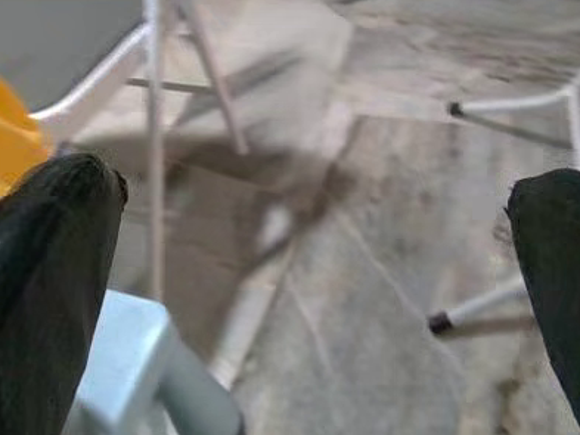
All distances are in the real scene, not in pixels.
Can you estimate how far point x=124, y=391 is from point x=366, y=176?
680 millimeters.
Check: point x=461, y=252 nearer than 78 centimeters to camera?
No.
